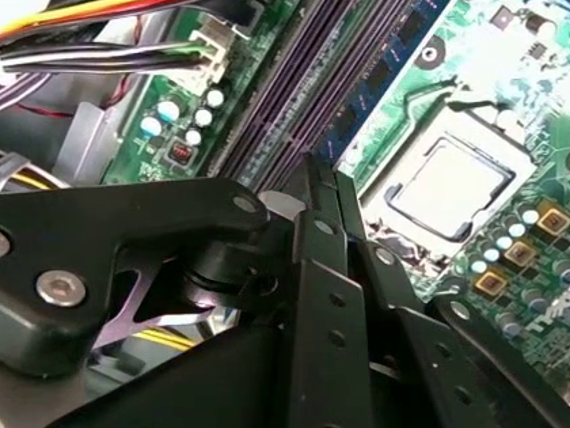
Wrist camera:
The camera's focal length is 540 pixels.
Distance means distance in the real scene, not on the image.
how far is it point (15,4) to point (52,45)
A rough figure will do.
about 84 mm
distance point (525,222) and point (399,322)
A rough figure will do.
about 139 mm
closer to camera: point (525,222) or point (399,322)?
point (399,322)
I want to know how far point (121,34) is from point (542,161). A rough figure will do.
about 169 mm
